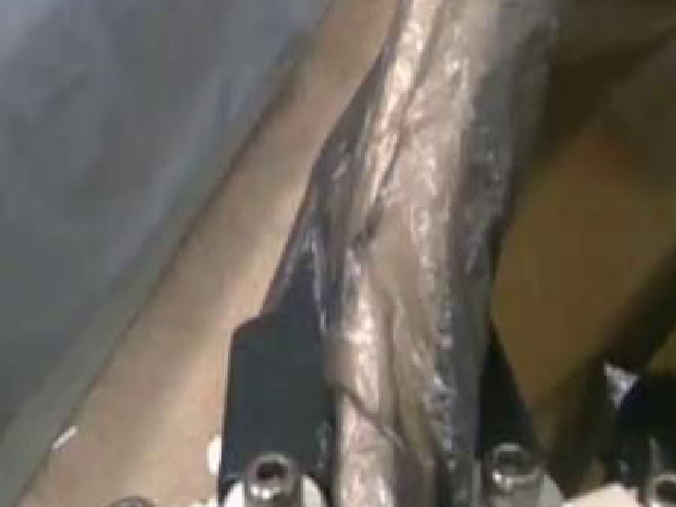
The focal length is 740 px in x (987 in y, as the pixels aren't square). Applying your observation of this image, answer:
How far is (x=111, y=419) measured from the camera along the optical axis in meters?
0.62

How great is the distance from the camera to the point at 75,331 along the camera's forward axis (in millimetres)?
511

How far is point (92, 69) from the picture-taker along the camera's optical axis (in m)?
0.47

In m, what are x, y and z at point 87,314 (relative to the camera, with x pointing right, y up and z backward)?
(-0.178, -0.033, -0.521)

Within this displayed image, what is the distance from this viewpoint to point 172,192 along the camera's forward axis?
58.6cm

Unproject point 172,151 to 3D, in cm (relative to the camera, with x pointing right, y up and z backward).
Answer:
(-12.6, 5.7, -56.7)

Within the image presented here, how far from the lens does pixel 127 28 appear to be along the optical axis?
0.49 metres

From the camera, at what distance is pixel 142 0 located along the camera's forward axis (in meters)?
0.50

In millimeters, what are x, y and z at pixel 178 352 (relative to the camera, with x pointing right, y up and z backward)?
(-141, -67, -655)

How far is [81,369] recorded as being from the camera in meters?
0.56

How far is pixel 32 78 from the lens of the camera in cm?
42.8

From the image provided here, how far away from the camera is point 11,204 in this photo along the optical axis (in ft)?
1.40
